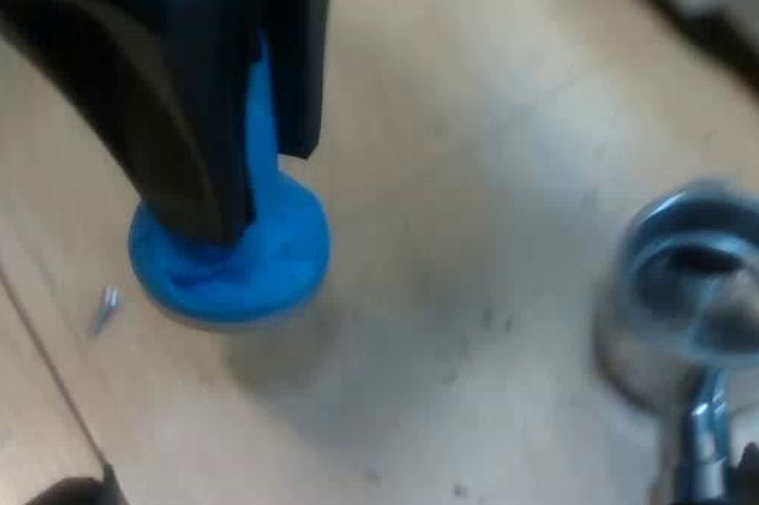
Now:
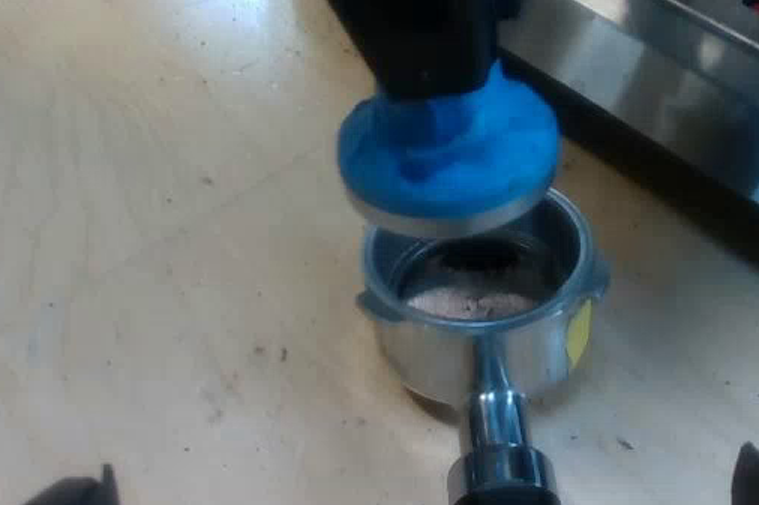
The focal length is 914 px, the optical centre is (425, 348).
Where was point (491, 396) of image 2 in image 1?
[703, 410]
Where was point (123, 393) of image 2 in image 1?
[369, 343]
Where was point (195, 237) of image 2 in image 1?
[428, 189]
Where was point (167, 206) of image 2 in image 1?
[401, 150]
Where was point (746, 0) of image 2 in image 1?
out of view
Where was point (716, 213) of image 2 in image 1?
out of view
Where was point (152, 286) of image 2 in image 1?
[390, 237]
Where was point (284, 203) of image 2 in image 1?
[509, 162]
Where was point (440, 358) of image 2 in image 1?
[670, 376]
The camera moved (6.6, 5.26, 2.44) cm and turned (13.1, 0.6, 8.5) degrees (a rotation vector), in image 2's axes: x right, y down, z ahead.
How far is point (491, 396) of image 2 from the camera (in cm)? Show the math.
Match in image 1: (703, 410)
Lens distortion: small
Without the rotation = (703, 410) rotated by (-13.1, -0.6, -8.5) degrees = (725, 582)
Shift in x = 725 - 491 = 234 px
Pixels from centre = 725 - 425 = 300 px
Depth = (focal length · move right - pixels from centre · move ahead) / shift = (914 · 6.6 - 300 · 2.44) / 234 = (6032.4 - 732) / 234 = 5300.4 / 234 = 22.7 cm
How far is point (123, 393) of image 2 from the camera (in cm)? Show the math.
Match in image 1: (369, 343)
Lens distortion: small
Without the rotation = (369, 343) rotated by (-13.1, -0.6, -8.5) degrees = (373, 564)
Shift in x = 373 - 123 = 250 px
Pixels from centre = 373 - 425 = -52 px
Depth = (focal length · move right - pixels from centre · move ahead) / shift = (914 · 6.6 - (-52) · 2.44) / 250 = (6032.4 - (-126.88)) / 250 = 6159.28 / 250 = 24.6 cm
